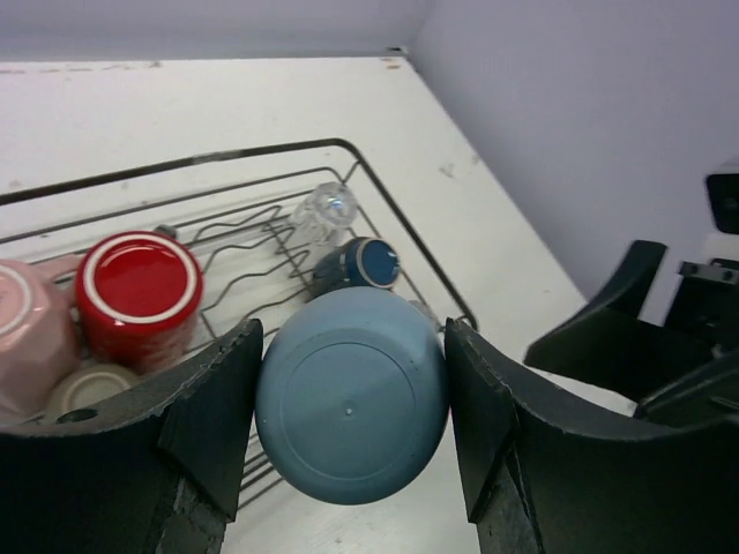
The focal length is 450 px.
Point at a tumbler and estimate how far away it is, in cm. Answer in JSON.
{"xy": [351, 396], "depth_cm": 12.2}
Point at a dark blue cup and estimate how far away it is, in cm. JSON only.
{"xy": [367, 263], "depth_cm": 41.6}
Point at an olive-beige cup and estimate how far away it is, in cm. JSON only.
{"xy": [86, 387], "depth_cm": 29.7}
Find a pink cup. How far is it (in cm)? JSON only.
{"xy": [24, 335], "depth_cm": 24.8}
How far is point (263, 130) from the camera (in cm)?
58.6
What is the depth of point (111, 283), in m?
0.304
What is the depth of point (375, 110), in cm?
71.2
